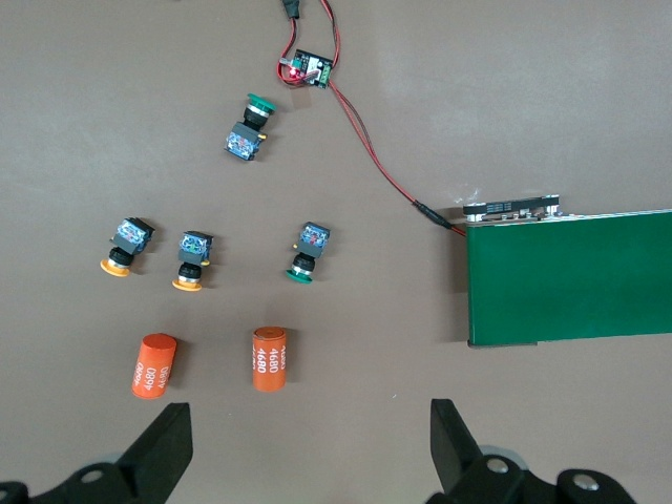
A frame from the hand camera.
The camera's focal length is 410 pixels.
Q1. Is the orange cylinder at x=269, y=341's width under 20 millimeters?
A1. no

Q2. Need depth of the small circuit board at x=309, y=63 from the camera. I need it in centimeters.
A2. 50.7 centimeters

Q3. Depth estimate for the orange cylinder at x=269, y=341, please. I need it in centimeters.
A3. 54.8 centimeters

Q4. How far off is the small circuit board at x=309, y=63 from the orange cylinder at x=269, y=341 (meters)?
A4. 0.363 meters

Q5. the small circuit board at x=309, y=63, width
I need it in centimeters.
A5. 3.4 centimeters

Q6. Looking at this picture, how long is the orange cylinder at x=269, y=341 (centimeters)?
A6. 8.7 centimeters

